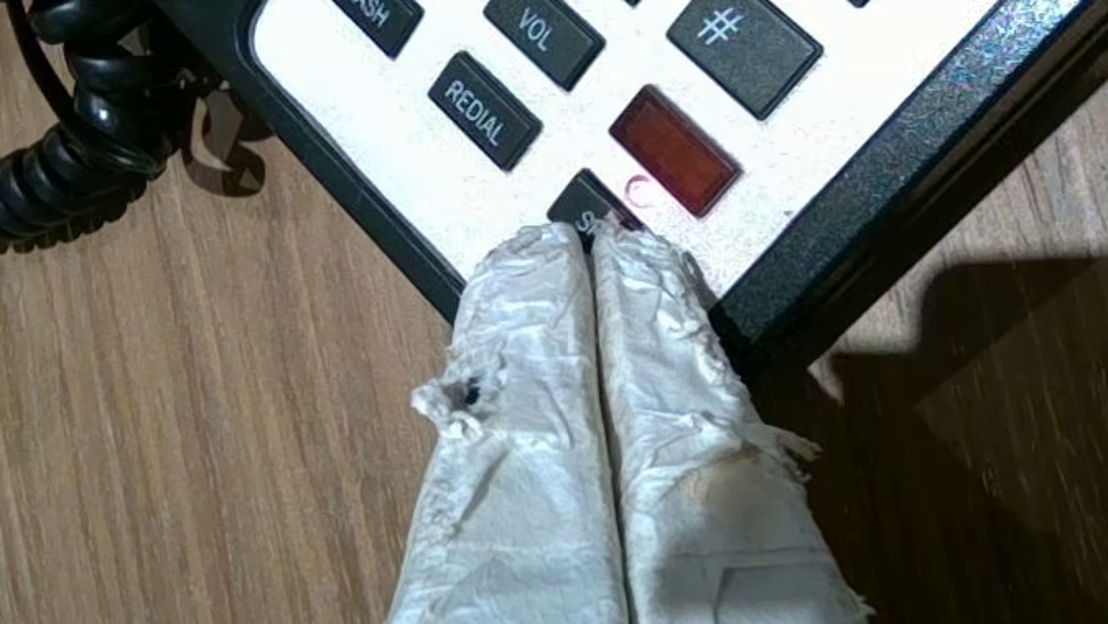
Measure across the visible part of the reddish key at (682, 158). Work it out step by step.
Real size: about 1.5 cm
Opposite edges: (627, 107), (722, 195)
Size in the image = sqrt((722 - 627)^2 + (195 - 107)^2) = 129 px
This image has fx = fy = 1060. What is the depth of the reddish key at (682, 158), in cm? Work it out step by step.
Depth = focal length * real size / size in the image = 1060 * 1.5 / 129 = 12.3 cm
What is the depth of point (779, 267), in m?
0.116
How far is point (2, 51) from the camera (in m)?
0.208
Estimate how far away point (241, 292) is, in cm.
18.7
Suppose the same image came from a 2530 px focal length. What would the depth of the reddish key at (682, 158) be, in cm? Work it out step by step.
Depth = focal length * real size / size in the image = 2530 * 1.5 / 129 = 29.4 cm
